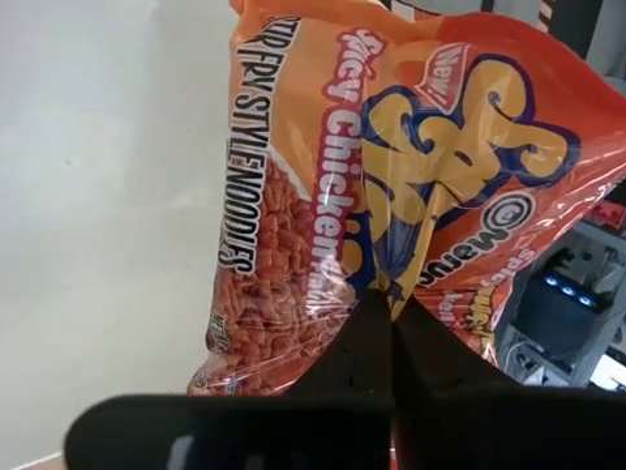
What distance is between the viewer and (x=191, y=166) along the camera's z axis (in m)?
0.21

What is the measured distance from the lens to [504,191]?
9.3cm

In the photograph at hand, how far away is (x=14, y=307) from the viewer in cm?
19.2

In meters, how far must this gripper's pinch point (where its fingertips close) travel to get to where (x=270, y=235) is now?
0.03

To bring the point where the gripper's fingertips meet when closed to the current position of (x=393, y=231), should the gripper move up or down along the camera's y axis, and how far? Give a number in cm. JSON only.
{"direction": "up", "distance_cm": 2.0}

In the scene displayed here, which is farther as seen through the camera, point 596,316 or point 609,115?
point 596,316

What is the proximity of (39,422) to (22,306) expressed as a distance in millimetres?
75

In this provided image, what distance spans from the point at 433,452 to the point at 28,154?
179 millimetres

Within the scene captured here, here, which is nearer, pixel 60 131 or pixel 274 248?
pixel 274 248

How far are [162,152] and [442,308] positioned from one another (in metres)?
0.15

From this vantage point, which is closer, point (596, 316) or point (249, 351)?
point (249, 351)

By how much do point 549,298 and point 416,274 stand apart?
10.678 feet

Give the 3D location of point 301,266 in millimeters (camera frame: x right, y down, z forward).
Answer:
(-3, 8, 108)

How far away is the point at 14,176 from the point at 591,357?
3.38 m

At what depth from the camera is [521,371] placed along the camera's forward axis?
3.15m

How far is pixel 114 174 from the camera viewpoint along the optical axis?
193mm

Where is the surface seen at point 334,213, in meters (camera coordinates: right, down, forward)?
(0.005, -0.005, 0.104)

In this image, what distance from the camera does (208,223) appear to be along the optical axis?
0.768 ft

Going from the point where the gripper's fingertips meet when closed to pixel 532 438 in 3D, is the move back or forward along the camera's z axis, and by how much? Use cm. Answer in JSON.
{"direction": "back", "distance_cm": 7.3}

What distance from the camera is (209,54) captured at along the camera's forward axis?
0.19 m

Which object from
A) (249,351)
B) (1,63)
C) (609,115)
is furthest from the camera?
(1,63)

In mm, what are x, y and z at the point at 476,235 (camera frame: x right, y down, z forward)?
(38, 0, 96)

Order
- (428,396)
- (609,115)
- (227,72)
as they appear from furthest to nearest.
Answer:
1. (227,72)
2. (609,115)
3. (428,396)

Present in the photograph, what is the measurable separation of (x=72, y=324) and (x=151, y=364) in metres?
0.06

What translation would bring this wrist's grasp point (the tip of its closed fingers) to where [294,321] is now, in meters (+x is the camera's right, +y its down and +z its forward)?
(-0.022, 0.003, 0.003)

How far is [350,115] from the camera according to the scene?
9.9cm

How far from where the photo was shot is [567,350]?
2798 millimetres
